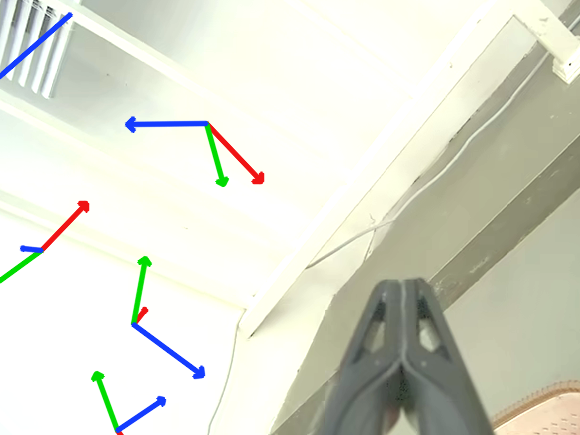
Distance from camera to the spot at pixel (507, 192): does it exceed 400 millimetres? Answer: yes
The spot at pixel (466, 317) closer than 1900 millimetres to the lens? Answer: yes
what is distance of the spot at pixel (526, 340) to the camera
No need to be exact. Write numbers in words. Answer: six hundred twenty-two millimetres
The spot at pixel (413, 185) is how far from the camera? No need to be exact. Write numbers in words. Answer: one thousand forty-three millimetres
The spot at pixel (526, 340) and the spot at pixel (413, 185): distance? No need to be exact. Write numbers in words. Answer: four hundred ninety-six millimetres
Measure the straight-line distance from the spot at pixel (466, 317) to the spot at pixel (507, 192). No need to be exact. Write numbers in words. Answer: two hundred twenty-eight millimetres
